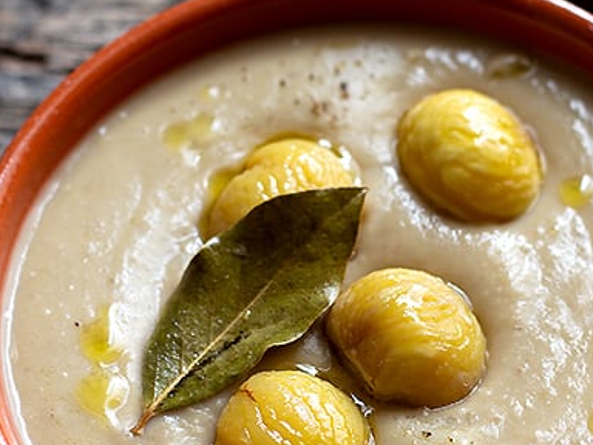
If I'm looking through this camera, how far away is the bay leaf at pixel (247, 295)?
roughly 18.4 inches
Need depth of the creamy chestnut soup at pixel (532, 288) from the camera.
roughly 18.7 inches
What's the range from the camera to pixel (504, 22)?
roughly 20.2 inches
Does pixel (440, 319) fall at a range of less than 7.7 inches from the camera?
no
